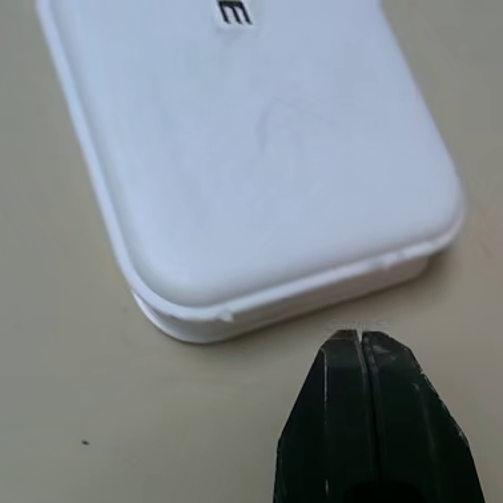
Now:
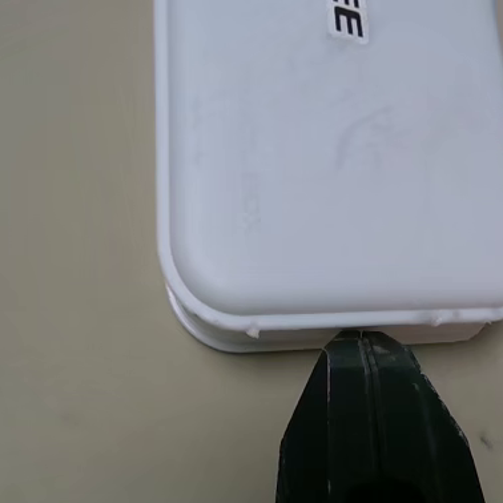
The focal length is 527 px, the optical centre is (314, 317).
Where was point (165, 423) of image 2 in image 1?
[31, 220]
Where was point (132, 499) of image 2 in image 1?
[8, 280]
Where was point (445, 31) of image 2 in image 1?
out of view
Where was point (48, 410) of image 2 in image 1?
out of view
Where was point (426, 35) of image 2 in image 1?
out of view
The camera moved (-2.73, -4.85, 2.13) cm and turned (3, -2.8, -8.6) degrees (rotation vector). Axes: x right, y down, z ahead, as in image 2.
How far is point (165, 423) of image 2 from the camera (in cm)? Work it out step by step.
Same point in image 1: (31, 220)
Lens distortion: small
With the camera's turn undone = (31, 220) rotated by (-3, 2.8, 8.6) degrees = (81, 212)
Disparity in y = 212 - 423 = -211 px
Pixels from centre = 212 - 317 = -105 px
Depth = (focal length * move down - pixels from centre * move ahead) / disparity = (527 * (-4.85) - (-105) * 2.13) / (-211) = (-2555.95 - (-223.65)) / (-211) = -2332.3 / (-211) = 11.1 cm
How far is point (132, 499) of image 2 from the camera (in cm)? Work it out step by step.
Same point in image 1: (8, 280)
Lens distortion: small
With the camera's turn undone = (8, 280) rotated by (-3, 2.8, 8.6) degrees = (49, 266)
Disparity in y = 266 - 499 = -233 px
Pixels from centre = 266 - 317 = -51 px
Depth = (focal length * move down - pixels from centre * move ahead) / disparity = (527 * (-4.85) - (-51) * 2.13) / (-233) = (-2555.95 - (-108.63)) / (-233) = -2447.32 / (-233) = 10.5 cm
